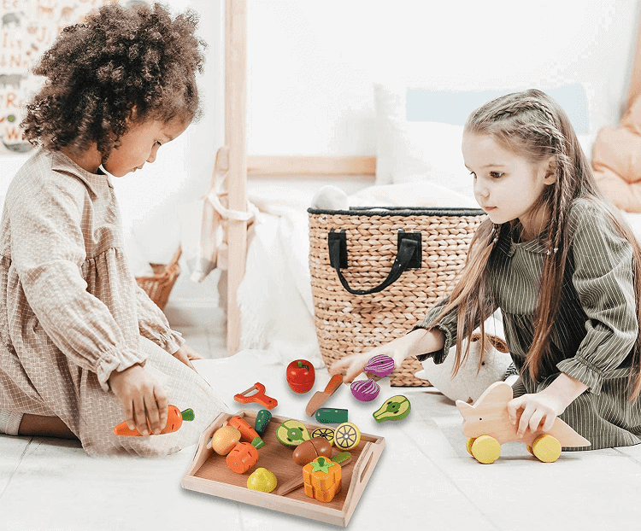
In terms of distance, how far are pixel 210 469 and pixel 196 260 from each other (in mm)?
888

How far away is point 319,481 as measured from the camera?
0.74 meters

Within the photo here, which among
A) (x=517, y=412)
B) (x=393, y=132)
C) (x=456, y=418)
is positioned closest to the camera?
(x=517, y=412)

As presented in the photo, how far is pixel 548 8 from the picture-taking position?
2.08m

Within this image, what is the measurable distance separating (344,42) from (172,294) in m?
0.90

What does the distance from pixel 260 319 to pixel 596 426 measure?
2.56 ft

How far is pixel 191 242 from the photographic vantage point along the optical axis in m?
1.67

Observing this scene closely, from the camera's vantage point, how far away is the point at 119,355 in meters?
0.79

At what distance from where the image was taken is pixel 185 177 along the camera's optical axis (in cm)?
197

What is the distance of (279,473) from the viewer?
833 millimetres

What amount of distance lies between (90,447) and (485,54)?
1.68m

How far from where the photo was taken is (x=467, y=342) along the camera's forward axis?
109 centimetres

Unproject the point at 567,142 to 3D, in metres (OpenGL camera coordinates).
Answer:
(0.35, 0.17, -0.95)

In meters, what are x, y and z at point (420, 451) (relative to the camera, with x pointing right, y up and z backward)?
(0.14, -0.26, -0.95)

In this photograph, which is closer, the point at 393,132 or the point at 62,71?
the point at 62,71

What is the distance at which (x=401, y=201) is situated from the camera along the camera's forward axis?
154cm

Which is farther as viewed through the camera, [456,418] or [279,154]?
[279,154]

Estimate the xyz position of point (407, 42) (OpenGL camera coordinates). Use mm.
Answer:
(261, 673, -2027)

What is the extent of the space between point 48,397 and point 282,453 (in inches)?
13.0

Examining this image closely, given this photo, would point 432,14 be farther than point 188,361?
Yes

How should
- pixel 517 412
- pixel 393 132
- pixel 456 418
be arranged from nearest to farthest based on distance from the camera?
pixel 517 412
pixel 456 418
pixel 393 132

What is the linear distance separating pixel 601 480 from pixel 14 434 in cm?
81

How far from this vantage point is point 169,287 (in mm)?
1795
